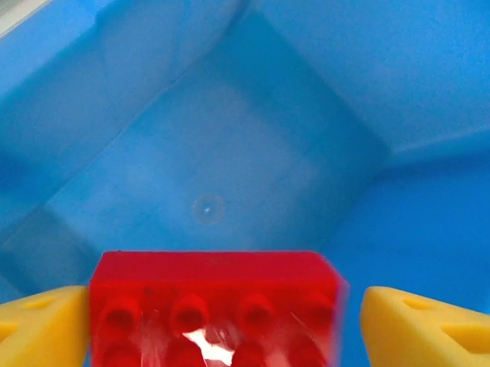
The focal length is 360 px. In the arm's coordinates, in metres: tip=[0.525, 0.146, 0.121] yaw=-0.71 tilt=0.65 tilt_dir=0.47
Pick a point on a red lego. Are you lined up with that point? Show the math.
Red lego: at (180, 319)
Where the gripper would land if lowered vertically: (225, 303)
Error right in the image ≈ -0.012 m
Error up in the image ≈ -0.003 m
Image right, in the arm's axes = (cos(yaw), sin(yaw)) = (cos(-0.71), sin(-0.71)) = (0.758, -0.652)
Image up, in the arm's axes = (-sin(yaw), cos(yaw)) = (0.652, 0.758)
Move = error right × image right + error up × image up = -0.012 × (0.758, -0.652) + (-0.003) × (0.652, 0.758) = (-0.011, 0.006) m
Target = tip + move = (0.525, 0.146) + (-0.011, 0.006) = (0.514, 0.152) m
Length of the move = √((-0.011)² + 0.006²) = 0.013 m
Lined up (within 0.02 m)? 0.013 < 0.02, so yes
